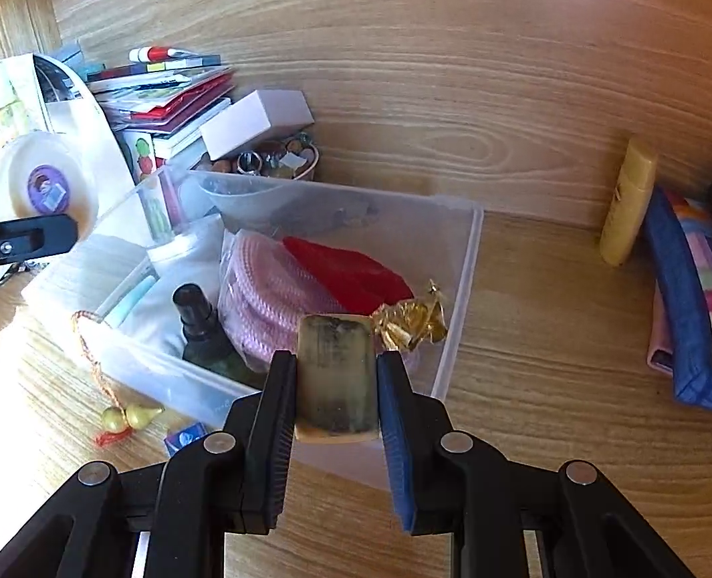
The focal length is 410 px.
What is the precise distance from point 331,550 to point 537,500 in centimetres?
14.7

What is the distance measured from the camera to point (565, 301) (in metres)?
0.28

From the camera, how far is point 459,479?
70 mm

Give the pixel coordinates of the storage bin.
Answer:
[463, 247]

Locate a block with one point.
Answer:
[337, 381]

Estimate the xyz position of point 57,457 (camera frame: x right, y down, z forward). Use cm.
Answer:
(-19.3, 11.6, 20.3)

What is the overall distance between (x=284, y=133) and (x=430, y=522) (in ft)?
1.08

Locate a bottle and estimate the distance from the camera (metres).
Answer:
(202, 327), 0.175 metres

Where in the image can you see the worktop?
[573,341]

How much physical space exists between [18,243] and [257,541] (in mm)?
179

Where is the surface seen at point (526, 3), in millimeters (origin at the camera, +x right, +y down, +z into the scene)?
(130, -206, 232)

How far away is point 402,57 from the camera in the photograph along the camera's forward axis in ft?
0.97

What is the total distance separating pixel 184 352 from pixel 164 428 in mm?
77

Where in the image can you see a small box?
(186,438)

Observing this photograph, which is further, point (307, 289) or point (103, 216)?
point (103, 216)

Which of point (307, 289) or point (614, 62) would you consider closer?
point (307, 289)

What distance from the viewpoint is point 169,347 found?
201mm

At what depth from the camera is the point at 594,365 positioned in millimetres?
237

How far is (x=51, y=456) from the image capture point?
20.3 cm

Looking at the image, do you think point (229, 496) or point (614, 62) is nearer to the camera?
point (229, 496)

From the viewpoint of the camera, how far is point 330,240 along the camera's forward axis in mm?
304

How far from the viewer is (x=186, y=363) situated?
169 millimetres
